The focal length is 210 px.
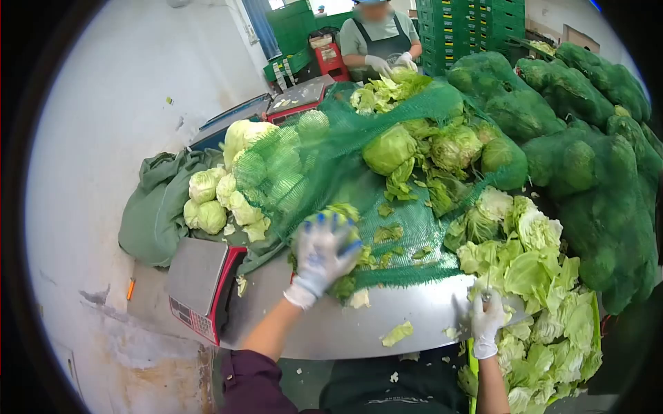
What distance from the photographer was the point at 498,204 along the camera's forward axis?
1.702 ft

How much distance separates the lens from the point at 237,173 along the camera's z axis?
54.9 centimetres

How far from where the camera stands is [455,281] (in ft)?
1.542

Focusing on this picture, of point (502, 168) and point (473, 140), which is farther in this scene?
point (473, 140)

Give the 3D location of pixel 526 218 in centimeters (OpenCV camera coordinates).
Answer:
(47.8, 0.1, 43.1)

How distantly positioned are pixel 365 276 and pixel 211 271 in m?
0.433

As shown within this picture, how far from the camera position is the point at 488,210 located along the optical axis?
507 millimetres

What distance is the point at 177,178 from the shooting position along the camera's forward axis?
0.716m

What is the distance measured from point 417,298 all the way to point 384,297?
8.3cm

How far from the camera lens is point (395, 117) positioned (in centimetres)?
51.6

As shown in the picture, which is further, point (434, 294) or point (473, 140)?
point (473, 140)

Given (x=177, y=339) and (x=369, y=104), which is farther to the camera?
(x=177, y=339)

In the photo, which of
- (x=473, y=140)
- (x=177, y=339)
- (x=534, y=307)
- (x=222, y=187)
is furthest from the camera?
(x=177, y=339)

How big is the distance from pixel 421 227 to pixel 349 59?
3.445ft

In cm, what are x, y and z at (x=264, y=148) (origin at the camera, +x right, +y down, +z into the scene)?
(-28.3, -23.0, 63.3)

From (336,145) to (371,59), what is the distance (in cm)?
68.8

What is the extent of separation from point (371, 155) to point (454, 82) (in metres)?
0.768

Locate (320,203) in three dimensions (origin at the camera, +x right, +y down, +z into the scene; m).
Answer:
(-0.084, -0.041, 0.595)

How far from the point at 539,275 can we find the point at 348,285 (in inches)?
19.89

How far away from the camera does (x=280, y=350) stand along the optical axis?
0.321m

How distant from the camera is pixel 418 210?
1.943ft

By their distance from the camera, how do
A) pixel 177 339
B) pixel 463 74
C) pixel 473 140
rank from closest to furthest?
pixel 473 140 → pixel 463 74 → pixel 177 339

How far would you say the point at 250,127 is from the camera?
64.3 cm
